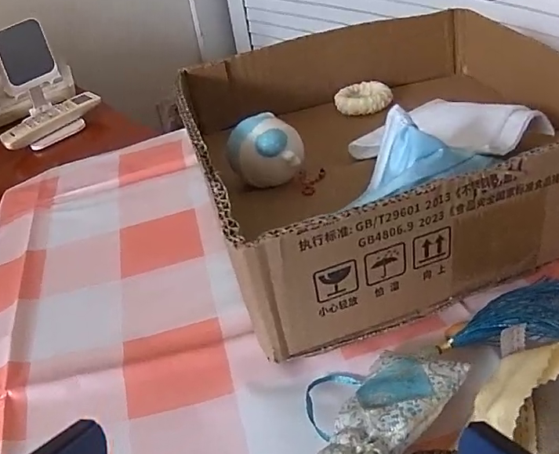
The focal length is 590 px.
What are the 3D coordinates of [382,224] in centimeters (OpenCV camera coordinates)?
(4.5, -0.1, 25.1)

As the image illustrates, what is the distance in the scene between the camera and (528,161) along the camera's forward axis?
257 millimetres

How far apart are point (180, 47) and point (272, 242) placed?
0.916m

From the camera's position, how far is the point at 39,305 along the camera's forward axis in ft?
1.145

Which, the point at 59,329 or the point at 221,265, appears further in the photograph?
the point at 221,265

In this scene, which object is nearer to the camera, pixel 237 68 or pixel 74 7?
pixel 237 68

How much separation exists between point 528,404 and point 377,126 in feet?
0.898

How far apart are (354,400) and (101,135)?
550mm

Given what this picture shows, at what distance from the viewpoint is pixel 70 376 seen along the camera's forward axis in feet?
0.972

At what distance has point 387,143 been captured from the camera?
11.88 inches

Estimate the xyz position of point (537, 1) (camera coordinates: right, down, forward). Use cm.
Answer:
(27.8, -25.3, 56.2)

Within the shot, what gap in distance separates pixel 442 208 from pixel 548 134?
0.161m

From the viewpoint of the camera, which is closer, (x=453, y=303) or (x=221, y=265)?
(x=453, y=303)

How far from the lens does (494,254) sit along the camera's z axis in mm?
284

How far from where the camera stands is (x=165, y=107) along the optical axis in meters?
1.099

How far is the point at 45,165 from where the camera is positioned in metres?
0.650

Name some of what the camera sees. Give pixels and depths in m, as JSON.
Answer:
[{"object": "checked bench", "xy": [102, 312], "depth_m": 0.336}, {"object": "cardboard box", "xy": [447, 249], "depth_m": 0.273}, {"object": "patterned pouch", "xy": [392, 406], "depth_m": 0.222}, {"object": "yellow cloth", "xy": [513, 390], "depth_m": 0.197}, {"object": "blue tassel", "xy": [533, 312], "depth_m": 0.266}]

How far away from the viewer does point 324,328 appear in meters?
0.277
